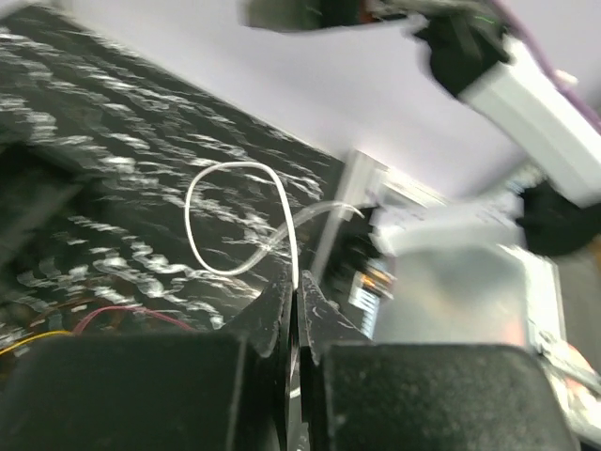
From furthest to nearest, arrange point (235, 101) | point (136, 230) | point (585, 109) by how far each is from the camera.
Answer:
point (235, 101) → point (136, 230) → point (585, 109)

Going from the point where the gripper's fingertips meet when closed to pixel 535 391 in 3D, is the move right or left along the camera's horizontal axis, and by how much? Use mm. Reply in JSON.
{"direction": "right", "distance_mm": 22}

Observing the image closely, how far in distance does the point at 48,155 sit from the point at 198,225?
24.6cm

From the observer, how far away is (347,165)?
84.0cm

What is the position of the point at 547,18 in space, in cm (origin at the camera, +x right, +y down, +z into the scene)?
(38.3, -32.9, 56.7)

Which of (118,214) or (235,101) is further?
(235,101)

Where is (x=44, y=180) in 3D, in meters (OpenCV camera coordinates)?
(-0.402, -0.075, 0.566)

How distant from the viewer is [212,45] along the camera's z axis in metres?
0.765

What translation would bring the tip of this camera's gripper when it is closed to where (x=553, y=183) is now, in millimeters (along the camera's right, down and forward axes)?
(271, -68, 238)

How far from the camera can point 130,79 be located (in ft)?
2.392

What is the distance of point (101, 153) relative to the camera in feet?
2.057

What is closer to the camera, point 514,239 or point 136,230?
point 514,239

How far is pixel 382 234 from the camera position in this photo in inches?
21.63

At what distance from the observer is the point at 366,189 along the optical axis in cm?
81.8

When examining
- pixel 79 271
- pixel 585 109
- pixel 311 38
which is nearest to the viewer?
pixel 585 109

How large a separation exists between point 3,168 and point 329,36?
0.572m

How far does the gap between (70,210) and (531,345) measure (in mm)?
600

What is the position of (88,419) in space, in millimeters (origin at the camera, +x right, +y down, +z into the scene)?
(-17, 16, 29)

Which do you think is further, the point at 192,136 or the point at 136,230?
the point at 192,136

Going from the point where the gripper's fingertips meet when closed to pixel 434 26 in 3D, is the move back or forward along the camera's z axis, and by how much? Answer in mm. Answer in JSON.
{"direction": "forward", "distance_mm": 160}

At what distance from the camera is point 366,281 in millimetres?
692

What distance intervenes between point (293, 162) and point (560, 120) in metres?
0.516

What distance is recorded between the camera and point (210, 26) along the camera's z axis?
734 mm

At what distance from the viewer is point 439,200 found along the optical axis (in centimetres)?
88.7

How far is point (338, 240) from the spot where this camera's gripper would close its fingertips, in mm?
566

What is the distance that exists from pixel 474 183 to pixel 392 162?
0.643ft

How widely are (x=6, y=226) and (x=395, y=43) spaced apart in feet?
2.276
